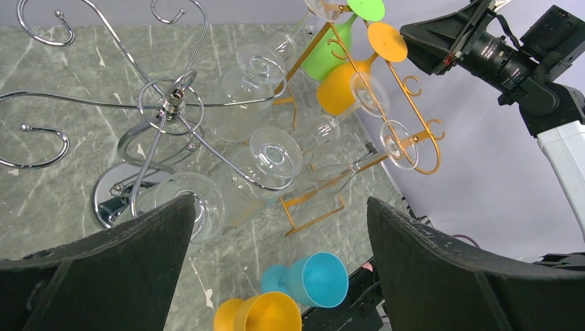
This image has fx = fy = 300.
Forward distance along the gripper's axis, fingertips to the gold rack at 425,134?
The gold rack at 425,134: 23.5 centimeters.
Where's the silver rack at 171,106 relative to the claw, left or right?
Pretty sure it's left.
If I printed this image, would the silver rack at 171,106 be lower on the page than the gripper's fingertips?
No.
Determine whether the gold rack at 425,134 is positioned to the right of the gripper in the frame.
Yes
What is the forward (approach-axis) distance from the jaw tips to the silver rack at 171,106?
Something like 12.2 centimeters.
